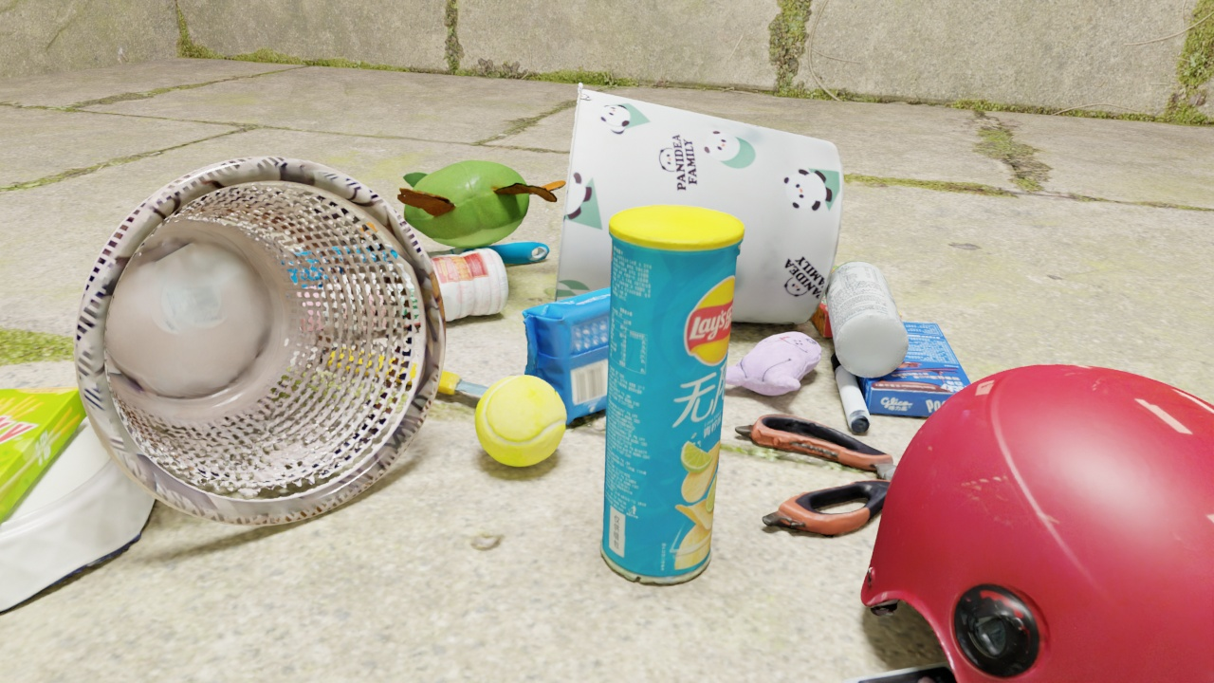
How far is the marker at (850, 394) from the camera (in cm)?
73.3
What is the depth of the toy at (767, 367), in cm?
75.4
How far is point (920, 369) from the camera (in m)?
0.758
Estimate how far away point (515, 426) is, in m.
0.587
